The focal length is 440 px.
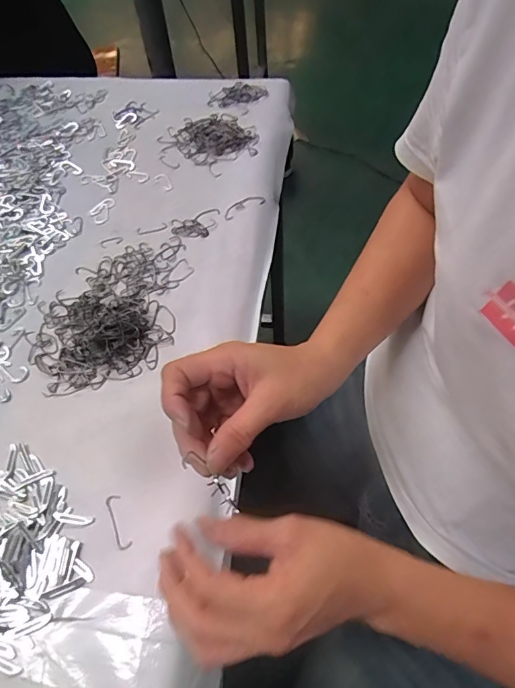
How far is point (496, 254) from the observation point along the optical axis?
0.23 m

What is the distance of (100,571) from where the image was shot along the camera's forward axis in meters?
0.36

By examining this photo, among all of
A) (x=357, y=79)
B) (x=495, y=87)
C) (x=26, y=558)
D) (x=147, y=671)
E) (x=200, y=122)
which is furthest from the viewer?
(x=357, y=79)

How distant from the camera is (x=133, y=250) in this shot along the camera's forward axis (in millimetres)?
552

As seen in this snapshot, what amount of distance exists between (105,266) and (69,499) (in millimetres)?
276

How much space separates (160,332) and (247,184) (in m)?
0.25

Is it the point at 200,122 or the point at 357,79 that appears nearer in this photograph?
the point at 200,122

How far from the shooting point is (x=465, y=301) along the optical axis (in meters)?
0.25

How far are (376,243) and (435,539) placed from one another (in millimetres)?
250

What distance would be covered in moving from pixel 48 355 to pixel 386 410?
348 millimetres

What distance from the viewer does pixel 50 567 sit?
358 millimetres

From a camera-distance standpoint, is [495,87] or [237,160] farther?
[237,160]

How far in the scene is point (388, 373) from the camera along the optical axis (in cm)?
39.9

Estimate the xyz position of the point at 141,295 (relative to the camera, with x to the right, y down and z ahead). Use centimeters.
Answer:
(-13.2, -5.5, 50.5)

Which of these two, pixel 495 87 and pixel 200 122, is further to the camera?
pixel 200 122

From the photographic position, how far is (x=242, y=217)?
57.1cm

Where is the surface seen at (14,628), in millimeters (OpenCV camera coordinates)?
(-184, 215, 337)

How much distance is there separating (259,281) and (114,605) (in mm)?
342

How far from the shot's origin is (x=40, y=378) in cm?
45.8

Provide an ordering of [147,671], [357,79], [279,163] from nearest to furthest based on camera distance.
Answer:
[147,671] < [279,163] < [357,79]

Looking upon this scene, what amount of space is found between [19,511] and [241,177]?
1.557 ft

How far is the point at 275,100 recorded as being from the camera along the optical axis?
2.341ft

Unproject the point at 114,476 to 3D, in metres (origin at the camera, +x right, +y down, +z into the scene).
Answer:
(-0.129, 0.119, 0.401)
